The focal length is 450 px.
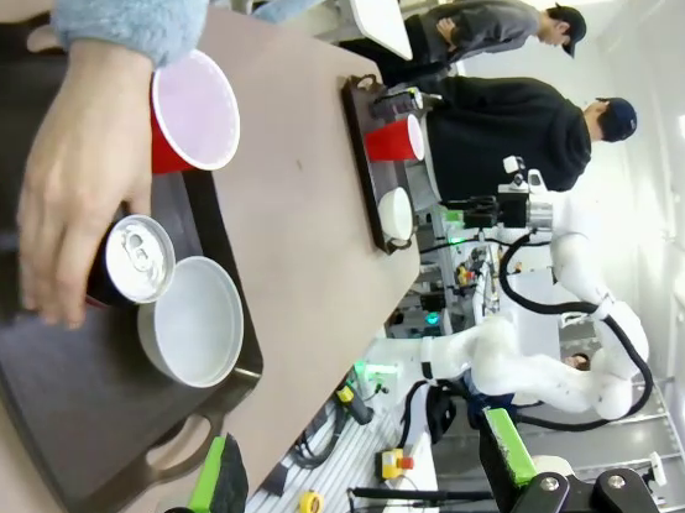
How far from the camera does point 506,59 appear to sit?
12.862 ft

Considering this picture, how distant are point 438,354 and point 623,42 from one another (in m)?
4.08

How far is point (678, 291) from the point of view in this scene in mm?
3002

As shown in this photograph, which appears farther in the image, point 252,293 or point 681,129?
point 681,129

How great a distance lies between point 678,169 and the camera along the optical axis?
113.39 inches

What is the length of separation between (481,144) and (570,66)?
3.21m

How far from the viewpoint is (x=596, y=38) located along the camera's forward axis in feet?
11.85

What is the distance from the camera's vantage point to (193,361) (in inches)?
15.56

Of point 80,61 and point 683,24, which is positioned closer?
point 80,61

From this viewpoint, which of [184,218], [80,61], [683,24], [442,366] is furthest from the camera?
[683,24]

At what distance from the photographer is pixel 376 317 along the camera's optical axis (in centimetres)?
89.4

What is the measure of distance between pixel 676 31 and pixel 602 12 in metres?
1.06

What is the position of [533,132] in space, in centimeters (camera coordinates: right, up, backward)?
(67.6, 43.7, -145.0)

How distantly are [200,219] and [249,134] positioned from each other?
0.18 metres

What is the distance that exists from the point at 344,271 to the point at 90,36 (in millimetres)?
622

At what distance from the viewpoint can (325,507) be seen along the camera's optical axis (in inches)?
34.66

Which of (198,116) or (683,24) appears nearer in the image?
(198,116)

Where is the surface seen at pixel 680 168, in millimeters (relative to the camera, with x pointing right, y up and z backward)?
(2716, 711, -2835)

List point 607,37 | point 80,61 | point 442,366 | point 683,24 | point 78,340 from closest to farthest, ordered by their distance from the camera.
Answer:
point 80,61, point 78,340, point 442,366, point 683,24, point 607,37

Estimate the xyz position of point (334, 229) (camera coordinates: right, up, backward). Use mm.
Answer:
(-14, 48, -784)

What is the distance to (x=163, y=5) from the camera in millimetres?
215

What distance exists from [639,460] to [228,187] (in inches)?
146.95

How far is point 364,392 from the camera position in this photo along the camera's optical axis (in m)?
1.06
